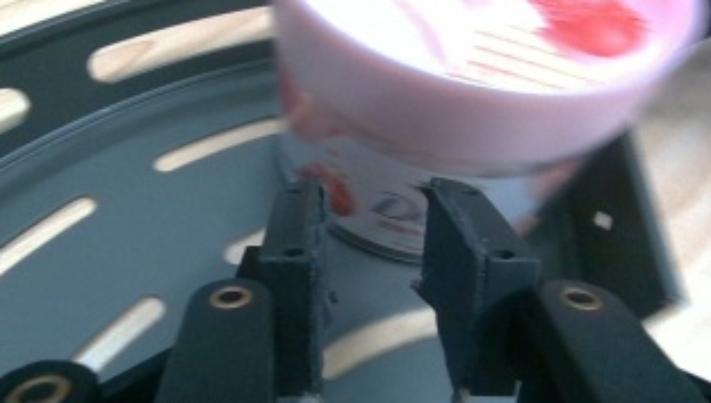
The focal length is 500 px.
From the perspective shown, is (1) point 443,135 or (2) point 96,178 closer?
(1) point 443,135

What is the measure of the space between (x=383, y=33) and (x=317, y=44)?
13mm

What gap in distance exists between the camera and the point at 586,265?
0.14 metres

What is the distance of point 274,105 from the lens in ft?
0.57

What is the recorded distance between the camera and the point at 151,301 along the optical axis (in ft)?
0.43

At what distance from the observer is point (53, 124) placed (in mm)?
149

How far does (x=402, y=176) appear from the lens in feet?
0.37

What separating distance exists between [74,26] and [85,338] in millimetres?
86

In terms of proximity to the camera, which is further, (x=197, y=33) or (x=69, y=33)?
(x=197, y=33)

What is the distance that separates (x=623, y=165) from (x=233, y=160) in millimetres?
112

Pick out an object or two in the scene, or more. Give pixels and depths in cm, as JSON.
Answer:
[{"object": "cup", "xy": [484, 35], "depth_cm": 9.6}]

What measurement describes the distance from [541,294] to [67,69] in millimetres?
141

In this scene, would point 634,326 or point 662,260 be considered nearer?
point 634,326

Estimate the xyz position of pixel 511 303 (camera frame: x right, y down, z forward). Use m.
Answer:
(0.023, 0.015, 0.075)

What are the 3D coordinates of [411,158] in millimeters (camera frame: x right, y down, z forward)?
(12, -9, 106)

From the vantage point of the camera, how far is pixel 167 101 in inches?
6.60

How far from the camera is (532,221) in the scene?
150 mm

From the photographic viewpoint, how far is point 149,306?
0.13 meters
